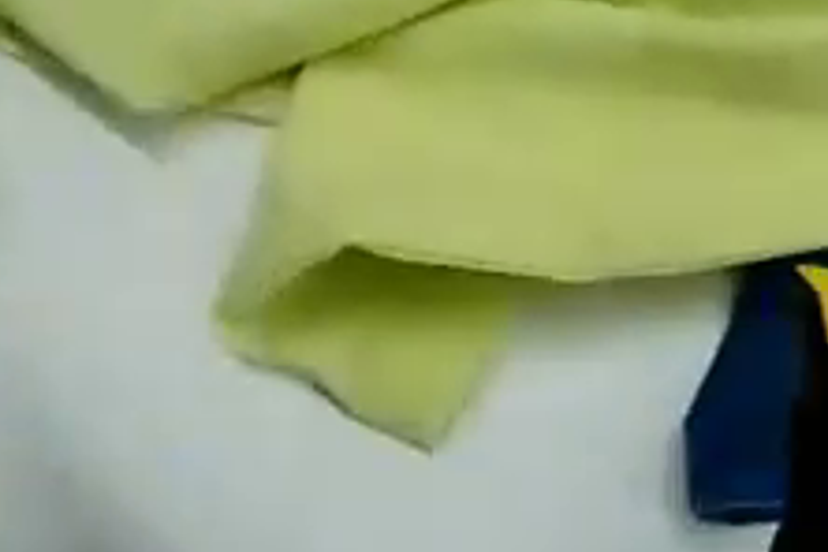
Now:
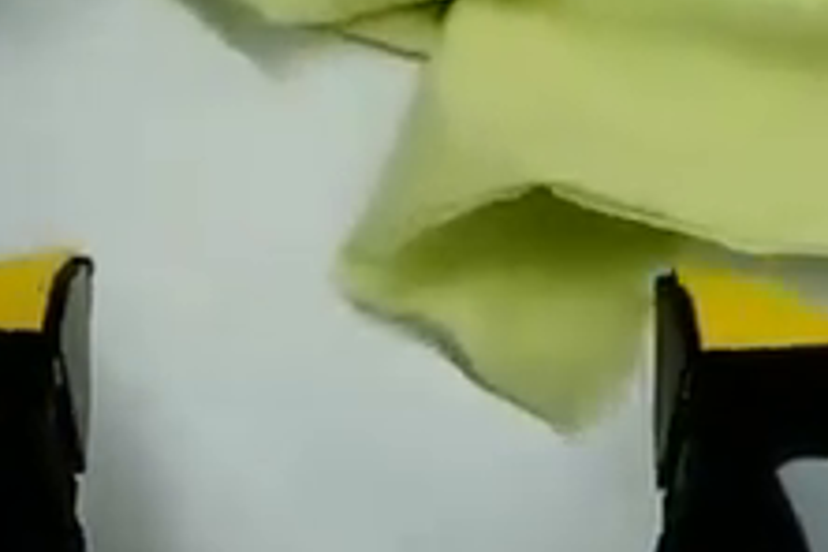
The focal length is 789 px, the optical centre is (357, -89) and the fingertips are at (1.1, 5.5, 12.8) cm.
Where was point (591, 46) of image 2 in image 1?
[426, 96]
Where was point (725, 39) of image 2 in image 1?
[553, 70]
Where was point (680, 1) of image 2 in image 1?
[513, 38]
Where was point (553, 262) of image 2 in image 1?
[408, 307]
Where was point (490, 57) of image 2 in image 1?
[331, 120]
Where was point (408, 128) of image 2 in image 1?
[262, 195]
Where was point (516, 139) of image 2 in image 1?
[352, 197]
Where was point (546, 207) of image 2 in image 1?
[374, 260]
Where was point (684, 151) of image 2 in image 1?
[513, 189]
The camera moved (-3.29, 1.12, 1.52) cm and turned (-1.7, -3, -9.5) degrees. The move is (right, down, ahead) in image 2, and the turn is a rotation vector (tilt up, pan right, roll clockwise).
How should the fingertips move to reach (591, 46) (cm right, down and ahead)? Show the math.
In image 1: (426, 96)
Lens distortion: small
With the camera's turn undone = (426, 96) rotated by (1.7, 3, 9.5) degrees = (437, 85)
Shift in x = 437 − 591 = -154 px
Pixels from centre = 437 − 357 = 80 px
Depth = (focal length × move right − pixels from centre × move ahead) ÷ shift = (789 × (-3.29) − 80 × 1.52) ÷ (-154) = (-2595.81 − 121.6) ÷ (-154) = -2717.41 ÷ (-154) = 17.6 cm
Right of the camera ≈ 5.5 cm
Down from the camera ≈ 3.2 cm
From the fingertips = (right, down, depth) − fingertips = (5.5, 3.2, 17.6) − (1.1, 5.5, 12.8) = (4.4, -2.3, 4.8) cm
Between the fingers? no
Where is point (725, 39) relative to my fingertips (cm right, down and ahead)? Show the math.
In image 1: (553, 70)
Lens distortion: too large to triangulate
Depth ≈ 16.1 cm
Right of the camera ≈ 8.2 cm
Down from the camera ≈ 2.8 cm
From the fingertips = (right, down, depth) − fingertips = (8.2, 2.8, 16.1) − (1.1, 5.5, 12.8) = (7.1, -2.7, 3.3) cm
Between the fingers? no
